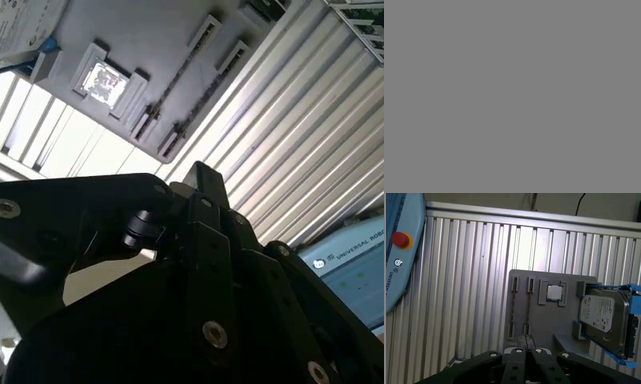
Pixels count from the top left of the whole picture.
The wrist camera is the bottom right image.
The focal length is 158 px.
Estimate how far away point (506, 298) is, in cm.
37.3
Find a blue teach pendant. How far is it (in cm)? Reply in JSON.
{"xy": [398, 252], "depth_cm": 34.1}
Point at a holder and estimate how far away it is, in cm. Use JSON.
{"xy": [545, 325], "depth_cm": 37.0}
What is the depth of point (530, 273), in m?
0.36
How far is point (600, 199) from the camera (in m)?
0.92
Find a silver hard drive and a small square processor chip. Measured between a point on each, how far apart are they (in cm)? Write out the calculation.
Silver hard drive: at (603, 318), depth ~ 27.1 cm
Small square processor chip: at (554, 292), depth ~ 35.5 cm
Gap across the image ~ 7.7 cm
Depth gap = 35.5 - 27.1 = 8.4 cm
Distance = sqrt(gap across the image**2 + depth gap**2) = sqrt(7.7**2 + 8.4**2) = 11.4 cm
